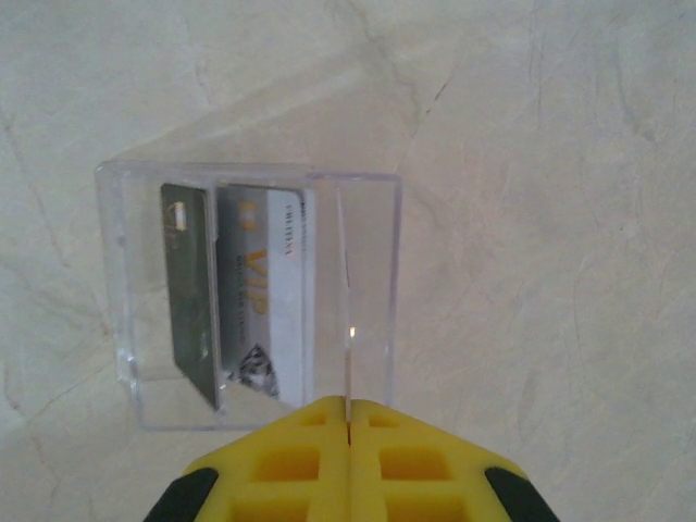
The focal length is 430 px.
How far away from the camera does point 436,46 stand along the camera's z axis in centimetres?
20.7

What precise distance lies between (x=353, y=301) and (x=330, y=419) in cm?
14.8

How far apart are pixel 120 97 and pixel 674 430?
0.412 m

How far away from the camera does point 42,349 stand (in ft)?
0.645

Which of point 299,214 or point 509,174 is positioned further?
point 509,174

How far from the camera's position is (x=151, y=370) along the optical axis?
0.211m

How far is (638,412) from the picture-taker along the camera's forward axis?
29.9 cm

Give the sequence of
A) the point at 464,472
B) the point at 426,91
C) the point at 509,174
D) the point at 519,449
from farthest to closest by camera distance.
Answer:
the point at 519,449
the point at 509,174
the point at 426,91
the point at 464,472

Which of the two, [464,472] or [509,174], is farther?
[509,174]

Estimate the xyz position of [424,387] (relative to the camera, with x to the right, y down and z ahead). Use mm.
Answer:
(48, 74, 251)

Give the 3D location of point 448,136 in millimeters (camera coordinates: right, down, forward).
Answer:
(54, -65, 219)

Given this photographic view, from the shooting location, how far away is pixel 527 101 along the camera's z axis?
0.225 metres

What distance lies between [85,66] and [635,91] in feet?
0.918

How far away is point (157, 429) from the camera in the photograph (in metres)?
0.218

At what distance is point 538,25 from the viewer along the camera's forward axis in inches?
8.53

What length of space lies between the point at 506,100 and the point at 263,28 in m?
0.127

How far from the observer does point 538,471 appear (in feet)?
0.948

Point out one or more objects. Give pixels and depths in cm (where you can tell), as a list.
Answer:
- credit cards (262, 295): 17.0 cm
- clear plastic box (375, 273)
